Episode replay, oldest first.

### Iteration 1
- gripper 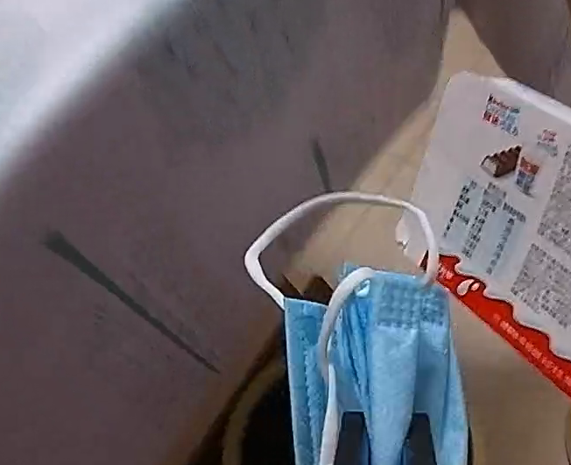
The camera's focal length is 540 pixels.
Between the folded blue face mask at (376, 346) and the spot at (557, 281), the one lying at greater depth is the spot at (557, 281).
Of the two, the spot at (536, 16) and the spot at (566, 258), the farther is the spot at (536, 16).
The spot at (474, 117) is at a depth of 8.7 in.

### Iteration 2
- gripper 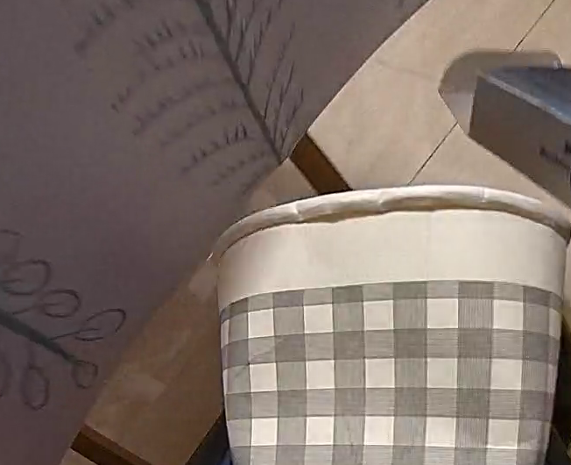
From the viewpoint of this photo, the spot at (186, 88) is 4.6 in away.

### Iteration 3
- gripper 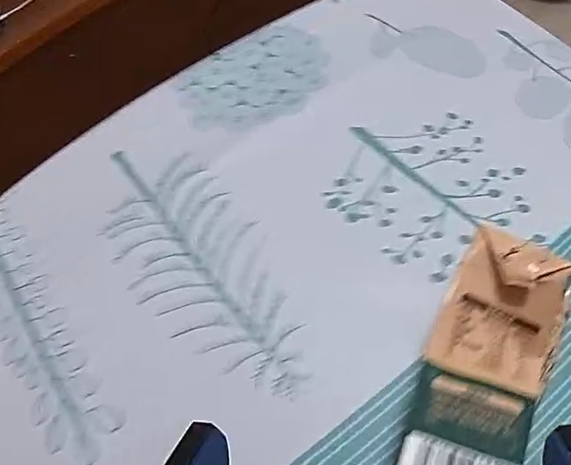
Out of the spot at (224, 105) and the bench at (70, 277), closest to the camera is the bench at (70, 277).
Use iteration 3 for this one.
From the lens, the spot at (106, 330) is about 8.7 in away.
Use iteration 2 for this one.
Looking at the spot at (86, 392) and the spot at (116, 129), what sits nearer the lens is the spot at (116, 129).
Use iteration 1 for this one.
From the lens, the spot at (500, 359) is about 30.9 in away.
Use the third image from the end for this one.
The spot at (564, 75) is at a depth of 17.1 in.
